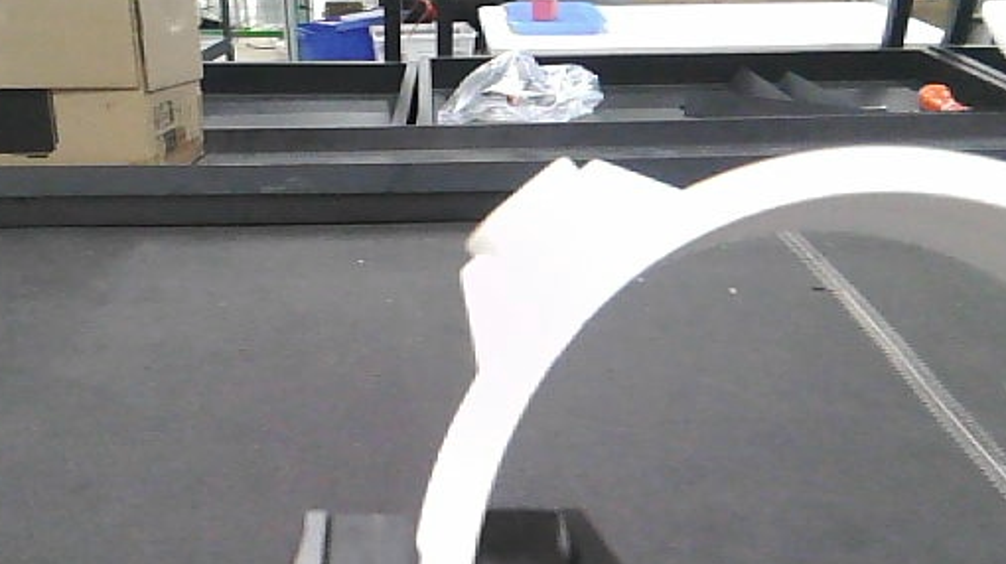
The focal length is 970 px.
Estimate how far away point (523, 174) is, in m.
1.11
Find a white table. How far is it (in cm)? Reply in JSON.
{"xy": [703, 18], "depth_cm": 251.6}
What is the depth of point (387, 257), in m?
1.07
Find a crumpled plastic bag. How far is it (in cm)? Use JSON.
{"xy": [521, 85], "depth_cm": 184.1}
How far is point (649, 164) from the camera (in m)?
1.10
